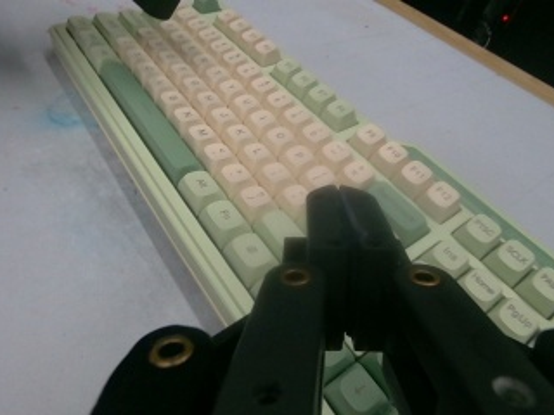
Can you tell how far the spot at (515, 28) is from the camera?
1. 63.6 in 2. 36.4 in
1.
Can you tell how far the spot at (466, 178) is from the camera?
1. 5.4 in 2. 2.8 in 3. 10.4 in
3.
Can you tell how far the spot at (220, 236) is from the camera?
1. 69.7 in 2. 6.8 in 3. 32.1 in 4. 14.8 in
2.
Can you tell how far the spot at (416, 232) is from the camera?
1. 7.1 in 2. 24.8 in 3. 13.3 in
1.
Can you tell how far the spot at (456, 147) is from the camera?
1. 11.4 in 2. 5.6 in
1.
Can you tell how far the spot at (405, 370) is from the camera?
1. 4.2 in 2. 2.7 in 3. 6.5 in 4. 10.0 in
2.
